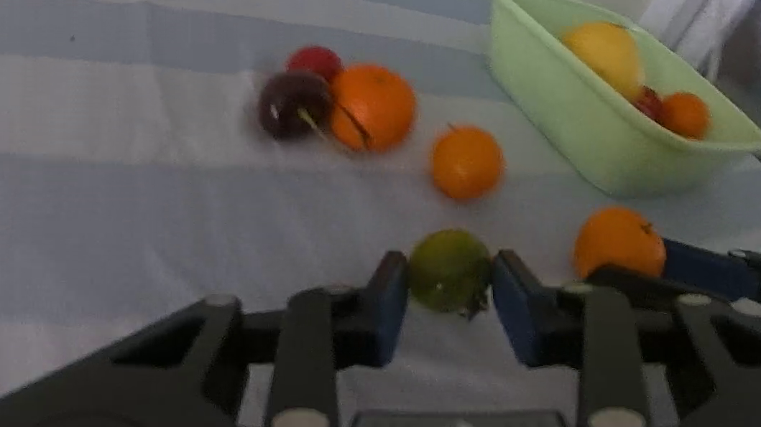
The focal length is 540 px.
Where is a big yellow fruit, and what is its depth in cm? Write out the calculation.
Location: (607, 47)
Endpoints: (581, 25), (643, 79)
Size in pixels = √((643 − 581)² + (79 − 25)²) = 82 px
Real size ≈ 5.2 cm
Depth = focal length × real size / size in pixels = 540 × 5.2 / 82 = 34.2 cm
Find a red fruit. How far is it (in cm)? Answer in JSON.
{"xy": [315, 59], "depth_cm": 22.2}
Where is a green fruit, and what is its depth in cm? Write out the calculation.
Location: (451, 260)
Endpoints: (443, 311), (455, 229)
Size in pixels = √((455 − 443)² + (311 − 229)²) = 83 px
Real size ≈ 2.2 cm
Depth = focal length × real size / size in pixels = 540 × 2.2 / 83 = 14.3 cm
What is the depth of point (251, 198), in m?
0.172
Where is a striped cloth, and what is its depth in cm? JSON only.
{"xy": [68, 173], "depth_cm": 14.0}
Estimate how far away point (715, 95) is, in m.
0.367
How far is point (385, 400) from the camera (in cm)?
13.7
